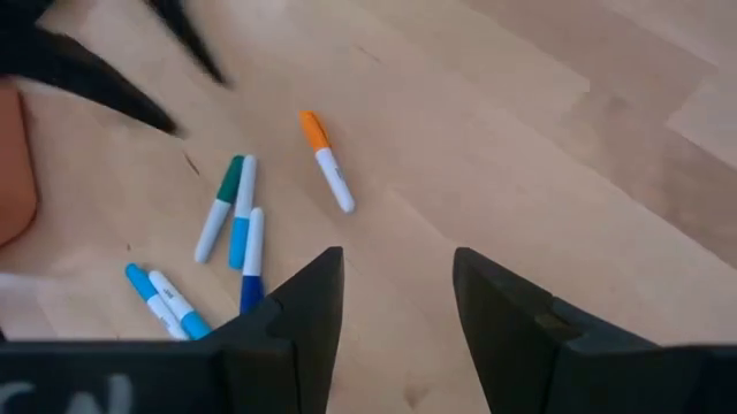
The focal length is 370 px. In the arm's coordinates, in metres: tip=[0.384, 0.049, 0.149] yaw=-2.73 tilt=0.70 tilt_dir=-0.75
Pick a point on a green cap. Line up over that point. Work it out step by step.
Green cap: at (232, 179)
Going straight down, the gripper lands at: (453, 293)
Error right in the picture ≈ -0.160 m
Error up in the picture ≈ 0.087 m
Picture right, in the arm's axes = (cos(yaw), sin(yaw)) = (cos(-2.73), sin(-2.73)) = (-0.916, -0.400)
Picture up, in the arm's axes = (-sin(yaw), cos(yaw)) = (0.400, -0.916)
Move = error right × picture right + error up × picture up = -0.160 × (-0.916, -0.400) + 0.087 × (0.400, -0.916) = (0.181, -0.016) m
New position = tip + move = (0.384, 0.049) + (0.181, -0.016) = (0.565, 0.033) m
Distance to move = √(0.181² + (-0.016)²) = 0.182 m
Lined up before moving (within 0.02 m)? 0.182 ≥ 0.02, so no
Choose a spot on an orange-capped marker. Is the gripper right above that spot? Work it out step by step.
Orange-capped marker: at (316, 133)
Going straight down, the gripper lands at: (453, 293)
Error right in the picture ≈ -0.091 m
Error up in the picture ≈ 0.118 m
Picture right, in the arm's axes = (cos(yaw), sin(yaw)) = (cos(-2.73), sin(-2.73)) = (-0.916, -0.400)
Picture up, in the arm's axes = (-sin(yaw), cos(yaw)) = (0.400, -0.916)
Move = error right × picture right + error up × picture up = -0.091 × (-0.916, -0.400) + 0.118 × (0.400, -0.916) = (0.131, -0.072) m
New position = tip + move = (0.384, 0.049) + (0.131, -0.072) = (0.515, -0.023) m
Distance to move = √(0.131² + (-0.072)²) = 0.149 m
Lined up (within 0.02 m)? 0.149 ≥ 0.02, so no
